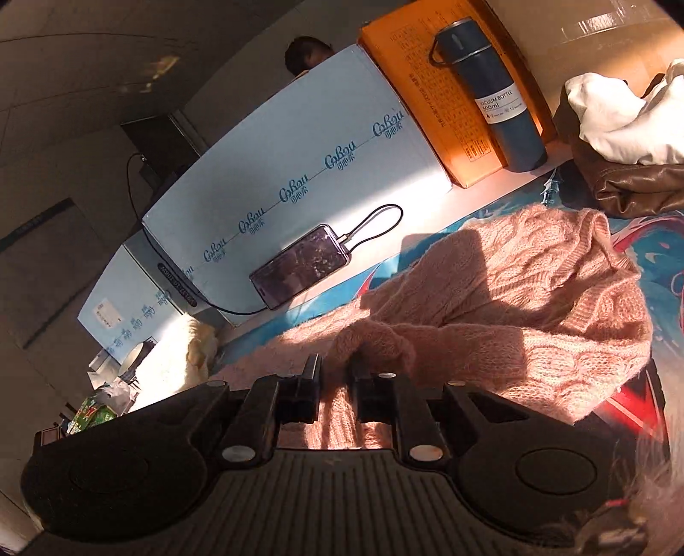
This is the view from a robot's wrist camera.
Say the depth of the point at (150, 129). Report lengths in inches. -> 125.4in
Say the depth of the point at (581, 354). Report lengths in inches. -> 4.5in
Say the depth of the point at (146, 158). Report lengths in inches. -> 117.8in
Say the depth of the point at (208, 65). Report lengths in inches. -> 121.5in
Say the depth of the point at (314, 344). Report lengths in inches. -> 13.0in
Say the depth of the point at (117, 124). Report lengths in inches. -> 106.8in
